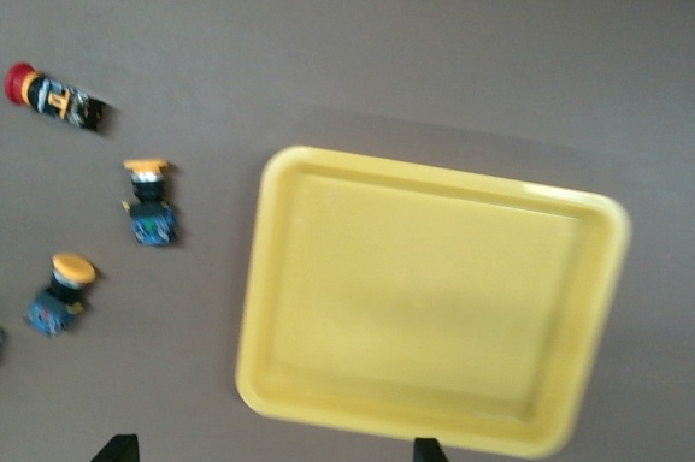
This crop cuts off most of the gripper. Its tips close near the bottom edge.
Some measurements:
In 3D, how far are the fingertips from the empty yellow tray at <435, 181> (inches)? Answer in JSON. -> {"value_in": 12.9}
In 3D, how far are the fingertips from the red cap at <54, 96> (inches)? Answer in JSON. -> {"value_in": 15.5}
